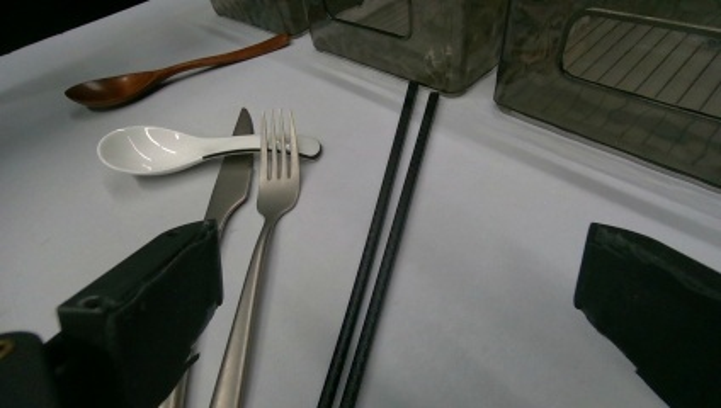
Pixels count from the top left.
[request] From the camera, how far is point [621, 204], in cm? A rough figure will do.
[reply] 16
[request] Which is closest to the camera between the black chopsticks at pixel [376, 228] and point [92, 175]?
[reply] black chopsticks at pixel [376, 228]
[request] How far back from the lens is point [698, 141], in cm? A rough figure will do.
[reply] 15
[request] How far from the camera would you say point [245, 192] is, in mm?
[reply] 202
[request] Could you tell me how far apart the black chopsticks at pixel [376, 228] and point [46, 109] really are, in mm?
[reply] 333
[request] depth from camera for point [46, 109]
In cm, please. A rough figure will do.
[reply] 32
